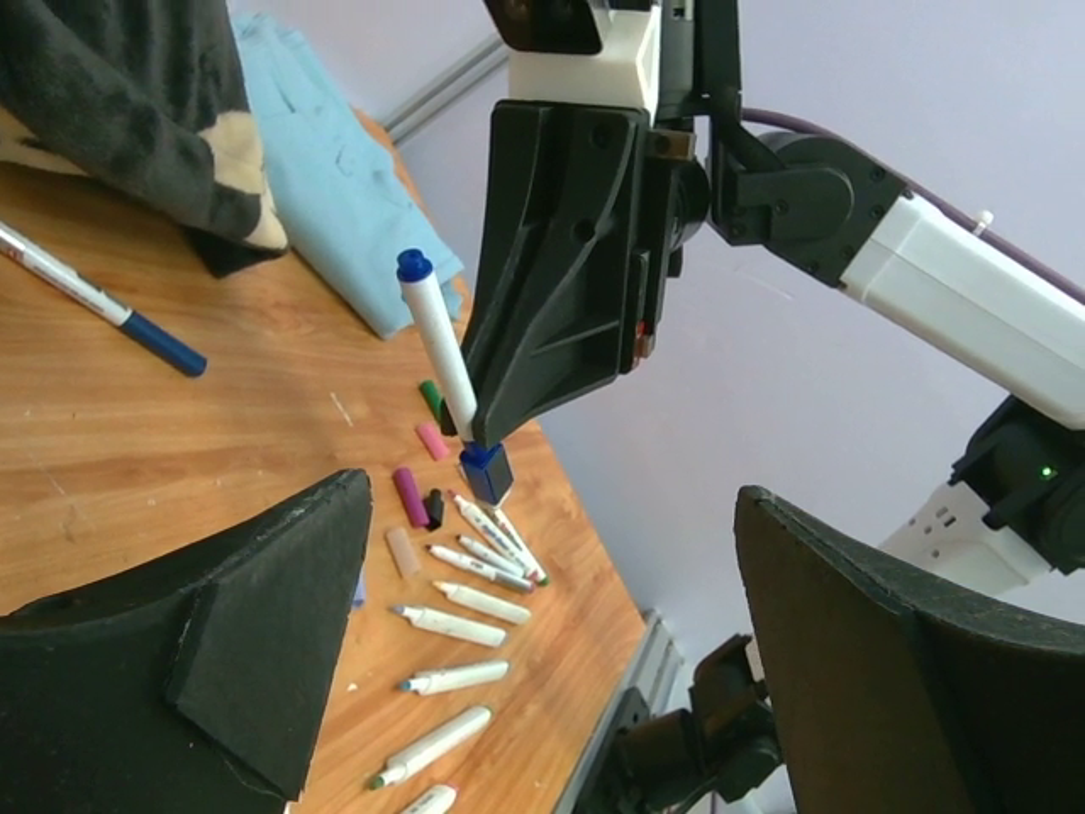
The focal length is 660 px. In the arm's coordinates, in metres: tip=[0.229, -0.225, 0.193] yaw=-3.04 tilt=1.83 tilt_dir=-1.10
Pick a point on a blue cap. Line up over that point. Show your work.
Blue cap: at (412, 270)
Going straight down, the gripper lands at: (34, 798)
Gap right in the picture: about -0.055 m, after correcting for the viewing angle (in raw pixels, the point is right of the landing spot)
Gap up in the picture: about 0.043 m
Picture right, in the arm's axes = (cos(yaw), sin(yaw)) = (cos(-3.04), sin(-3.04)) = (-0.995, -0.101)
Picture up, in the arm's axes = (-sin(yaw), cos(yaw)) = (0.101, -0.995)
Move = gap right * picture right + gap up * picture up = -0.055 * (-0.995, -0.101) + 0.043 * (0.101, -0.995) = (0.059, -0.037) m
Target = tip + move = (0.229, -0.225) + (0.059, -0.037) = (0.288, -0.262) m
Length of the move = sqrt(0.059^2 + (-0.037)^2) = 0.070 m
Lined up to begin with (within 0.02 m)? 0.070 >= 0.02, so no
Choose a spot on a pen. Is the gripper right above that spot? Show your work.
Pen: at (17, 246)
Going straight down, the gripper lands at: (34, 798)
Gap right in the picture: about -0.154 m
Gap up in the picture: about 0.149 m
Picture right, in the arm's axes = (cos(yaw), sin(yaw)) = (cos(-3.04), sin(-3.04)) = (-0.995, -0.101)
Picture up, in the arm's axes = (-sin(yaw), cos(yaw)) = (0.101, -0.995)
Move = gap right * picture right + gap up * picture up = -0.154 * (-0.995, -0.101) + 0.149 * (0.101, -0.995) = (0.168, -0.133) m
Target = tip + move = (0.229, -0.225) + (0.168, -0.133) = (0.397, -0.358) m
Length of the move = sqrt(0.168^2 + (-0.133)^2) = 0.214 m
Lined up (within 0.02 m)? 0.214 >= 0.02, so no
